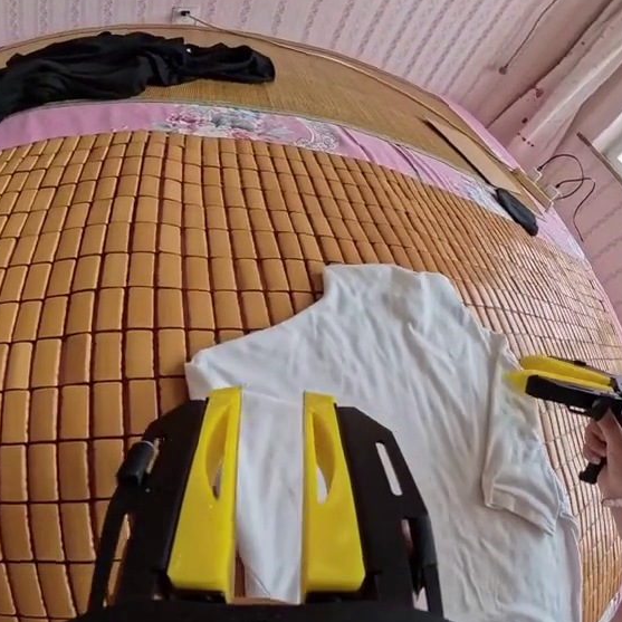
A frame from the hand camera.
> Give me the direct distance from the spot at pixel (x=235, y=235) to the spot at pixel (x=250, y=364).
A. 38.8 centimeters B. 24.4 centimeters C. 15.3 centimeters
C. 15.3 centimeters
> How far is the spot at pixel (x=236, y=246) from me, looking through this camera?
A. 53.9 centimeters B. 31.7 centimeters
B. 31.7 centimeters
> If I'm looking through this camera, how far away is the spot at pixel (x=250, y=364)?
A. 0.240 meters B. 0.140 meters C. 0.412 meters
A. 0.240 meters
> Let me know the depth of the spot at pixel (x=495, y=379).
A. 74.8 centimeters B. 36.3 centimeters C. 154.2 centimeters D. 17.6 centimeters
B. 36.3 centimeters
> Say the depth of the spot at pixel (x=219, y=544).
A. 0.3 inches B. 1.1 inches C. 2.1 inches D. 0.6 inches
C. 2.1 inches
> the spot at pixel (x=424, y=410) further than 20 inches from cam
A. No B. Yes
A. No
